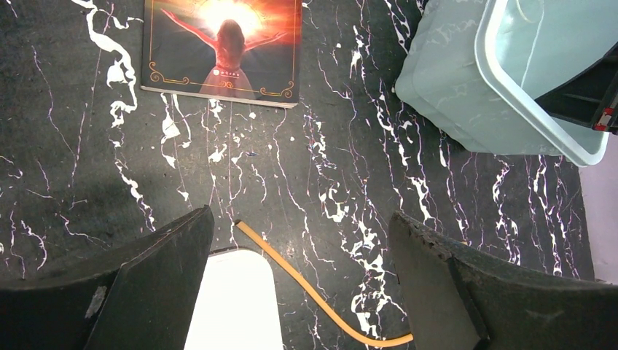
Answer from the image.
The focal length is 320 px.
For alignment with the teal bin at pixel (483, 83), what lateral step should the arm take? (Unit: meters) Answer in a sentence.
Centering the tool tip on the teal bin at pixel (483, 83) calls for a sideways translation of 0.164 m to the right.
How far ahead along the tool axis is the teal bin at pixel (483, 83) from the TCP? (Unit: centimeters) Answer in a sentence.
Projected onto the approach axis, the distance from the fingertips to the teal bin at pixel (483, 83) comes to 16.3 cm.
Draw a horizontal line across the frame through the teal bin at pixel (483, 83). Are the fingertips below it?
Yes.
